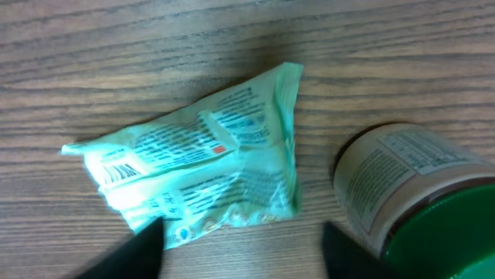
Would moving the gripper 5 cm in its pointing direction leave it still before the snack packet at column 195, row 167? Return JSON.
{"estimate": false}
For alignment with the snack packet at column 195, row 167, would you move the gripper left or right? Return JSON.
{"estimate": "left"}
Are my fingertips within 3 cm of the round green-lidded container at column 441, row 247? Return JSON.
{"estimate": false}
